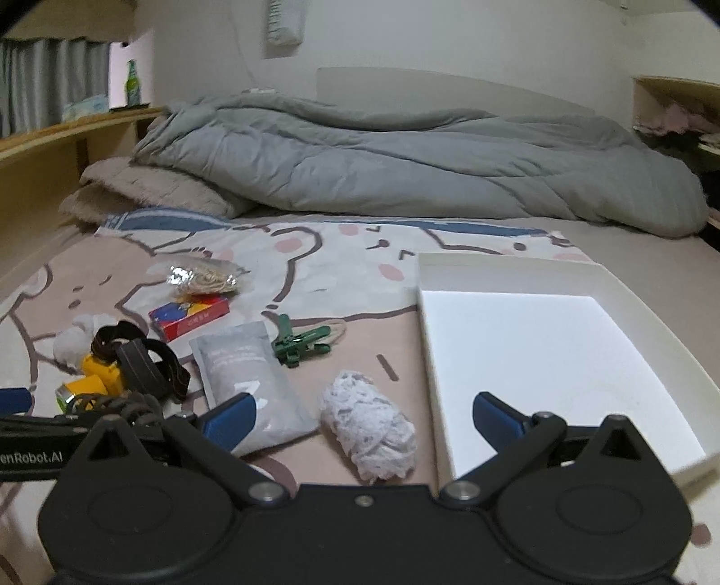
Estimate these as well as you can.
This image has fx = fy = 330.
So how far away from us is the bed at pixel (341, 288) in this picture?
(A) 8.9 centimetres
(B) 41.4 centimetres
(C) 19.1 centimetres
B
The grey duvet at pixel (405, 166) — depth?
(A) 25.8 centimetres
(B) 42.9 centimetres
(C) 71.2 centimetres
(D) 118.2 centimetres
C
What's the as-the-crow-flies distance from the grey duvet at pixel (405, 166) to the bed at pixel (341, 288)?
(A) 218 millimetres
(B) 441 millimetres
B
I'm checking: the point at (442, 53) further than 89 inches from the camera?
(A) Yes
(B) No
B
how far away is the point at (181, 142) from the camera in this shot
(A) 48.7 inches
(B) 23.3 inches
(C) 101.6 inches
B
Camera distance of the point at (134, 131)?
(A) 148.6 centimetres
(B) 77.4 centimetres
B
